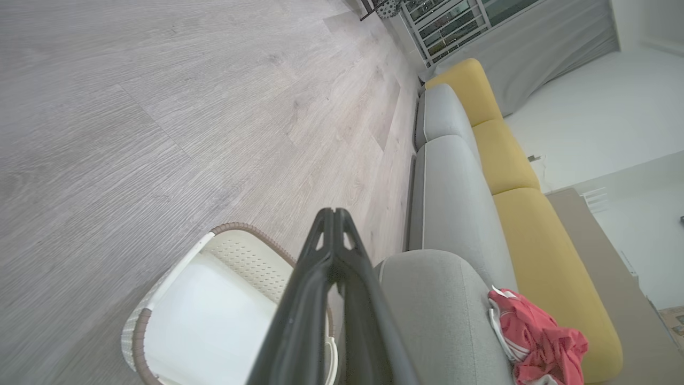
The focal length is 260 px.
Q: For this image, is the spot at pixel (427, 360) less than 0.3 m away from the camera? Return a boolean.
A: False
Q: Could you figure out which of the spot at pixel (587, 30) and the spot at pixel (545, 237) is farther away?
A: spot at pixel (587, 30)
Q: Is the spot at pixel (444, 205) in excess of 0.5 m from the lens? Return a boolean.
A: True
